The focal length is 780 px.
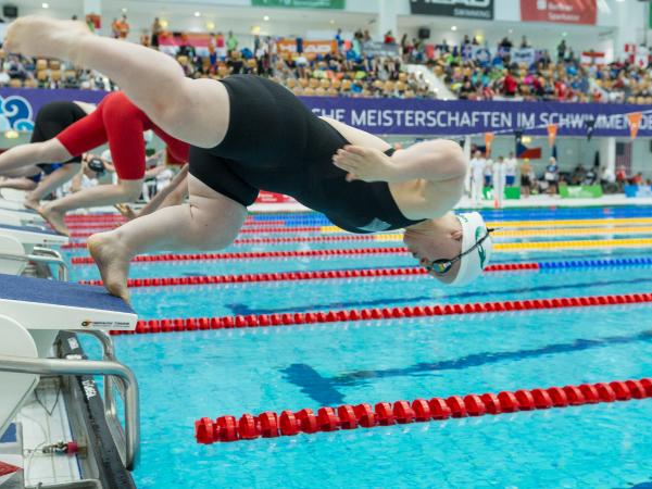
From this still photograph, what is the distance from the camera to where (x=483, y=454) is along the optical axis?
107 inches

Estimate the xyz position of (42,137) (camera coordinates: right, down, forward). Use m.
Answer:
(-2.21, -0.84, 6.07)

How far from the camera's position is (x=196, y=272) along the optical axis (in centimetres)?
729

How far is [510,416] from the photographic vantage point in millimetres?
3159

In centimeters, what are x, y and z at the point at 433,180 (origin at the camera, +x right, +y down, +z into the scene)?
(34, -20, 243)

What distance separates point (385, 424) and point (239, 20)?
83.9 ft

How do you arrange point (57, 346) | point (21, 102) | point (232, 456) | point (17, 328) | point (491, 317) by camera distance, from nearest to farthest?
1. point (17, 328)
2. point (232, 456)
3. point (57, 346)
4. point (491, 317)
5. point (21, 102)

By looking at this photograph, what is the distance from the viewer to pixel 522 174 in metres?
23.5

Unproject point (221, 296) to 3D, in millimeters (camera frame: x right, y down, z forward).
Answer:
(-816, 402, 6039)

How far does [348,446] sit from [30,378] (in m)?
1.48

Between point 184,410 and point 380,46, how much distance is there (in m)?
21.7

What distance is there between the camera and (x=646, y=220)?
1384cm

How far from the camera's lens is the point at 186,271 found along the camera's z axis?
7.34 m

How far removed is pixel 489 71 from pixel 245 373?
2328 cm

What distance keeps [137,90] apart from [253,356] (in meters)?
2.22

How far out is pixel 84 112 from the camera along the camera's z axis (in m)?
6.38

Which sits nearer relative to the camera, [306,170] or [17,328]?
[17,328]

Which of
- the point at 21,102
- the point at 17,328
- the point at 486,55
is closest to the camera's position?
the point at 17,328

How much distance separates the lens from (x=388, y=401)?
10.8ft

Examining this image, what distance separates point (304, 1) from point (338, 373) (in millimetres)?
23120

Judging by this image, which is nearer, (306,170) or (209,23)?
(306,170)

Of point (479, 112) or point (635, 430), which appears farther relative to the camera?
point (479, 112)

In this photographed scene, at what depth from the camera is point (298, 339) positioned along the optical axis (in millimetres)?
4571
